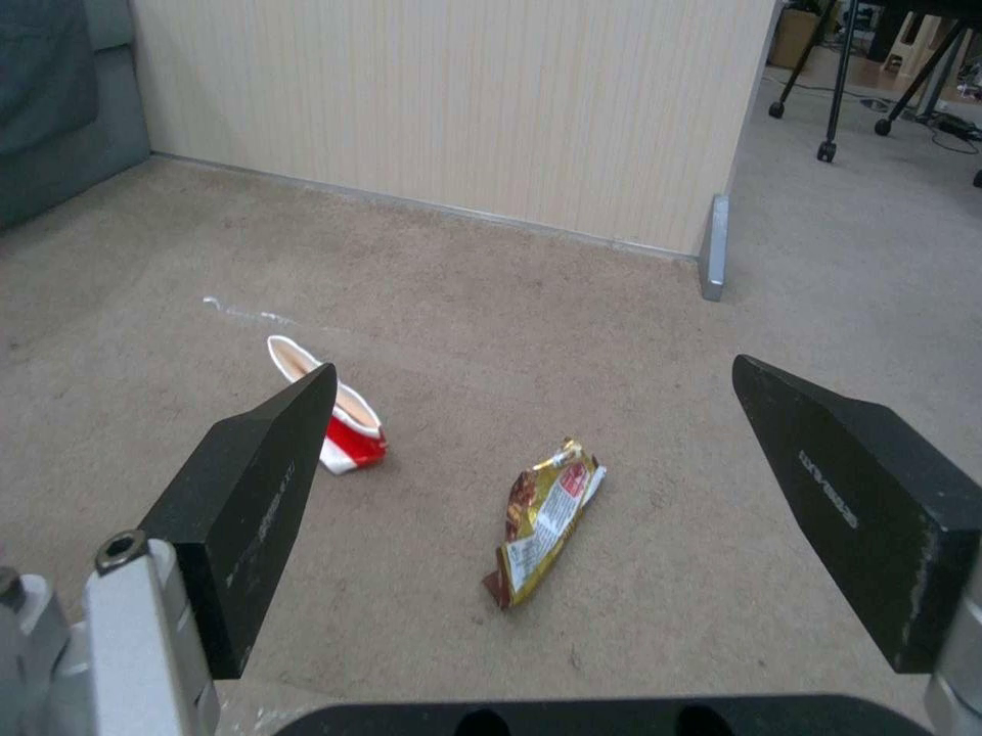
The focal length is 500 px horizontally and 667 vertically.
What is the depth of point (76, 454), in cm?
55.4
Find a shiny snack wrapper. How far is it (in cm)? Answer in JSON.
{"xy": [542, 515], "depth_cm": 52.3}
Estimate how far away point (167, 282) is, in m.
0.806
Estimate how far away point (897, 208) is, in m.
1.451
